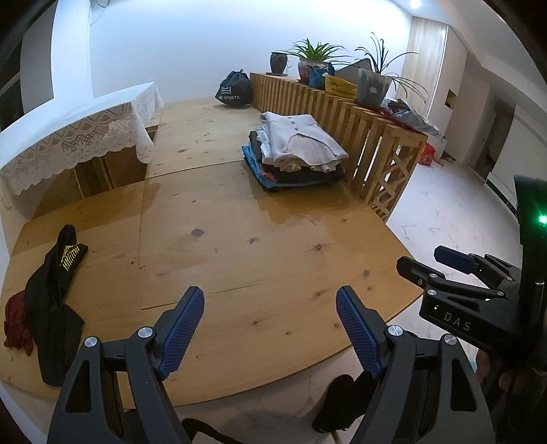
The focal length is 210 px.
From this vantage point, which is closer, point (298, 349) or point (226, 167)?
point (298, 349)

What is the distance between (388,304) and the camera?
14.82 inches

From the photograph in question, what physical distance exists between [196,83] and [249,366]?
188.4cm

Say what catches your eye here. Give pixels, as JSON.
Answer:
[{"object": "lace cloth", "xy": [79, 140]}, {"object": "crumpled black garment", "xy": [51, 307]}]

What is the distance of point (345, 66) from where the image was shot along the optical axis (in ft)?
1.997

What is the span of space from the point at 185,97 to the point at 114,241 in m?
1.540

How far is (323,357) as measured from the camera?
303mm

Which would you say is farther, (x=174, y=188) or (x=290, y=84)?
(x=290, y=84)

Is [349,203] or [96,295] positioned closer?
[96,295]

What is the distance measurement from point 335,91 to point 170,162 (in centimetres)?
70.7

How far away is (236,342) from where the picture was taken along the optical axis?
1.028ft

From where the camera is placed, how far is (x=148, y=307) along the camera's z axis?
13.01 inches

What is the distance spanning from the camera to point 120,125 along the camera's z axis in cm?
43.5

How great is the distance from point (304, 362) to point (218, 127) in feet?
3.475

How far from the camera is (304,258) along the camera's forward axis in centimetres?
44.6

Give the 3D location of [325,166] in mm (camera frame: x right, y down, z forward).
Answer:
(156, -186, 559)

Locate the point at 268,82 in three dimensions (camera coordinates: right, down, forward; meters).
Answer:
(-0.013, -0.905, 1.031)

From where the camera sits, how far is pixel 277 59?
40.75 inches
